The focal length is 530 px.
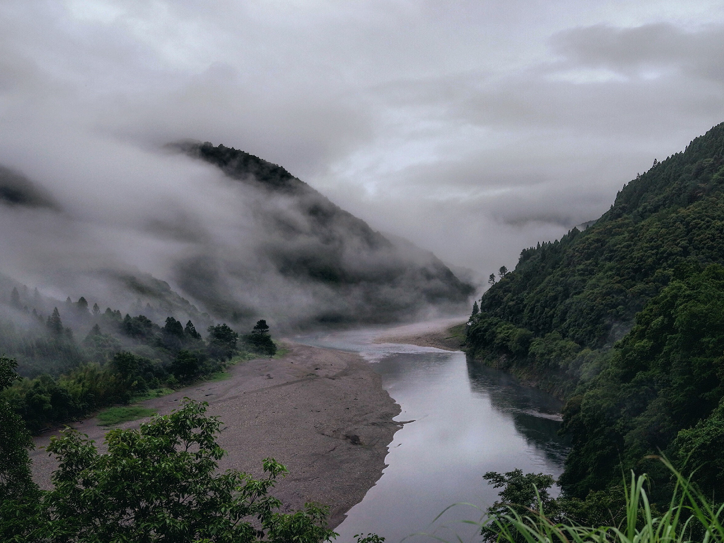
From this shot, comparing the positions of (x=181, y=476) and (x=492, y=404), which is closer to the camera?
(x=181, y=476)

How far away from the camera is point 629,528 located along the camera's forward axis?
3894mm

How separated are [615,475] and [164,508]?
26.0 meters

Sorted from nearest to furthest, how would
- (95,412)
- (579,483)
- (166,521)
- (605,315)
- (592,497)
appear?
1. (166,521)
2. (592,497)
3. (579,483)
4. (95,412)
5. (605,315)

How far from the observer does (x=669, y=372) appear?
31291 millimetres

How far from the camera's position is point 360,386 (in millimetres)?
70640

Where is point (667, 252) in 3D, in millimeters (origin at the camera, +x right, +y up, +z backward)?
(36849, 2341, -62682)

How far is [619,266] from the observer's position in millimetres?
68676

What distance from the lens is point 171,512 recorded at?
1157cm

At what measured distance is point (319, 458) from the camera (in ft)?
129

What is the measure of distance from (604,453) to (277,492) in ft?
65.0

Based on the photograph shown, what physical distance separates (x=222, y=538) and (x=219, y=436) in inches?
1366

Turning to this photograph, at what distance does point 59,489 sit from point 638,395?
31.6 metres

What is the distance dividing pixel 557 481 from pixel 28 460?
92.4ft

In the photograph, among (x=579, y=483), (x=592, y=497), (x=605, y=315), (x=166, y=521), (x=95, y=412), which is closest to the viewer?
(x=166, y=521)

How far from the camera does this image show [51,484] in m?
33.7

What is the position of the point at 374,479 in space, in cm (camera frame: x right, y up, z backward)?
(88, -1439, -3643)

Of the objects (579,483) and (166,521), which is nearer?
(166,521)

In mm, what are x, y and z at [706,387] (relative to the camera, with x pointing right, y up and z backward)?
(19175, -6465, -28888)

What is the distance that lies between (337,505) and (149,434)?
22478mm

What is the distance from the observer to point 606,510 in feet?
72.8

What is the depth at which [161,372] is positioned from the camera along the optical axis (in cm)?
6611

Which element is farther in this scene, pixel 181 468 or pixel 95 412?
pixel 95 412
